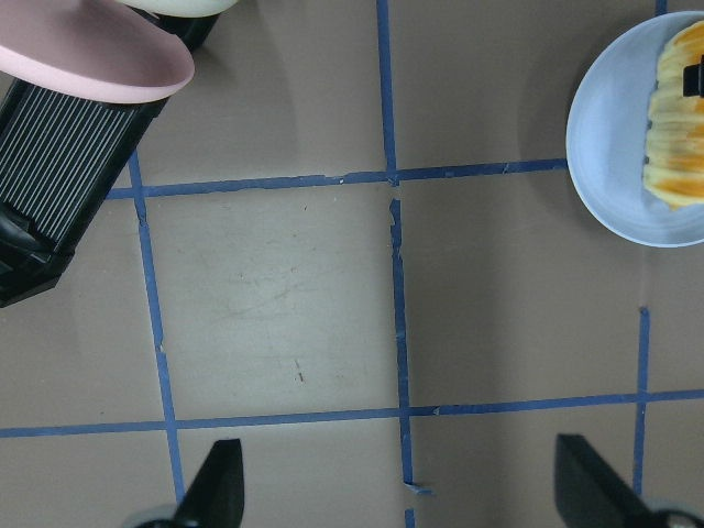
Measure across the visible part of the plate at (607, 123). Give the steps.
Real span ≈ 18.3 cm
Edges: (635, 26), (635, 241)
Span in the image = 241 − 26 = 215 px
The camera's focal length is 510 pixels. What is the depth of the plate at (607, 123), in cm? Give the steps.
Depth = focal length × real span / span in the image = 510 × 18.3 / 215 = 43.4 cm
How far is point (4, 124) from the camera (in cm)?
45.7
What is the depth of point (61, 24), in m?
0.38
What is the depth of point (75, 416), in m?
0.53
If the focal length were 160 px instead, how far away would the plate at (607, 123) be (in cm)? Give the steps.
Depth = focal length × real span / span in the image = 160 × 18.3 / 215 = 13.6 cm
